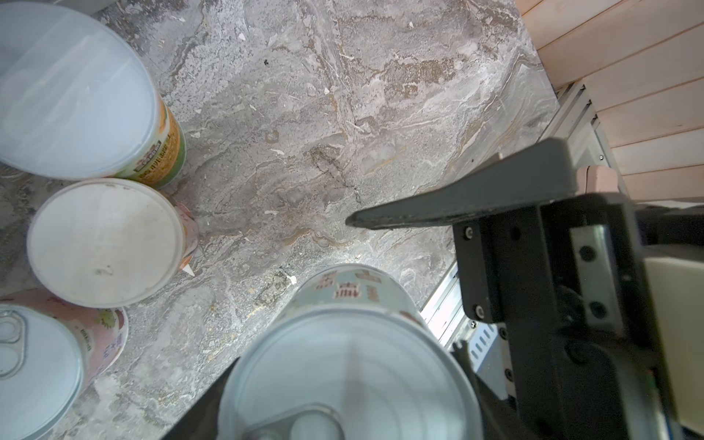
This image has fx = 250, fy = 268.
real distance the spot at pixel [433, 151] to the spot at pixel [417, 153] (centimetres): 2.5
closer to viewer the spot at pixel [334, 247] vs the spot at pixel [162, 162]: spot at pixel [162, 162]
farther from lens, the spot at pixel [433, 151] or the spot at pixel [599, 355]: spot at pixel [433, 151]
